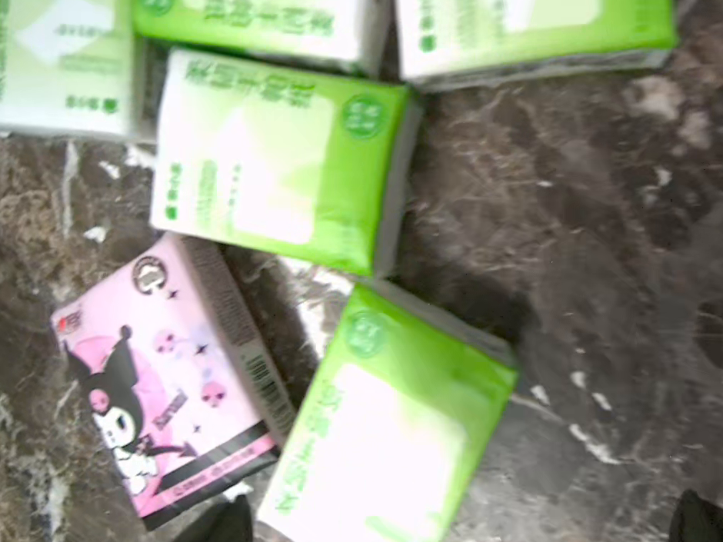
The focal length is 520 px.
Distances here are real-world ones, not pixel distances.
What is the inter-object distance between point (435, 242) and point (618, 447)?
0.083m

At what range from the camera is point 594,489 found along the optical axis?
15.8cm

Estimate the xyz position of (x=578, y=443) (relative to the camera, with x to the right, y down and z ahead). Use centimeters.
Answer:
(7.0, 5.1, 15.9)

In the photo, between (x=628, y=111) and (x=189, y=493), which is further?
(x=189, y=493)

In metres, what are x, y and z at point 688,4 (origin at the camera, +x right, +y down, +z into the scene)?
(0.098, -0.074, 0.135)

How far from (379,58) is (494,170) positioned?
49 mm

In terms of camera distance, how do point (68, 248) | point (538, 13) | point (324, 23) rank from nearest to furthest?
1. point (538, 13)
2. point (324, 23)
3. point (68, 248)

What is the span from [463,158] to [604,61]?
0.051 m

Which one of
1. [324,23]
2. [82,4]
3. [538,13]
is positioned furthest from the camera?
[82,4]

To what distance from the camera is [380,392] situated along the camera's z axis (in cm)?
14.9

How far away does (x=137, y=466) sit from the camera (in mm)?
181

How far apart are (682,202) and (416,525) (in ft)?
0.382

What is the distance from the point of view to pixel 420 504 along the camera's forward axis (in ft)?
0.483

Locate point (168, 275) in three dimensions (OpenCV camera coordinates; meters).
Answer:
(-0.056, 0.000, 0.170)

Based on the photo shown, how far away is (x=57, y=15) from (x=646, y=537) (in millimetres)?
236

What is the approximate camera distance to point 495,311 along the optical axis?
16.4 cm

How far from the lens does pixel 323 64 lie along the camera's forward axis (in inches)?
6.10

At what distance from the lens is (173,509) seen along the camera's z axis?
0.179 meters

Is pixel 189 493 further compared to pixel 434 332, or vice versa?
pixel 189 493

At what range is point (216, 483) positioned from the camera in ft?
0.568

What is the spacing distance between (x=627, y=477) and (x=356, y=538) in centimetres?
8.4

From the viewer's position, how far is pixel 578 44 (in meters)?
0.122

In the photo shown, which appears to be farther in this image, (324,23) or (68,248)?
(68,248)
